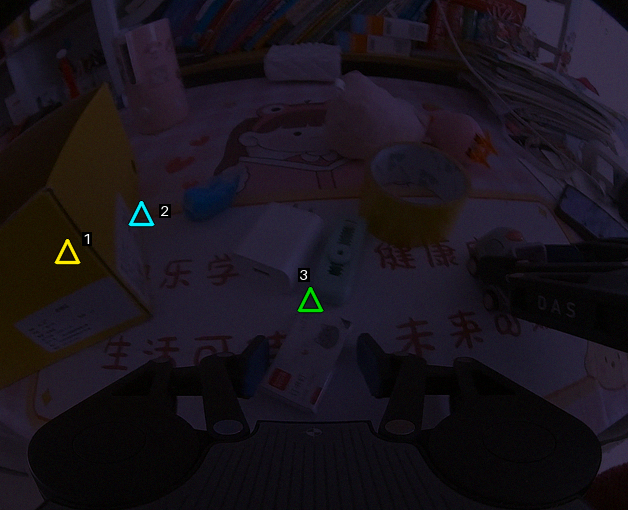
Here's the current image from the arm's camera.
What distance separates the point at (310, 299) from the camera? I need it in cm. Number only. 18.7
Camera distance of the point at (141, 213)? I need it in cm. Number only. 23.9
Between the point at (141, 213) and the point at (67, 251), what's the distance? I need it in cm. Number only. 14.6
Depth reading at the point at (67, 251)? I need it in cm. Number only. 10.7
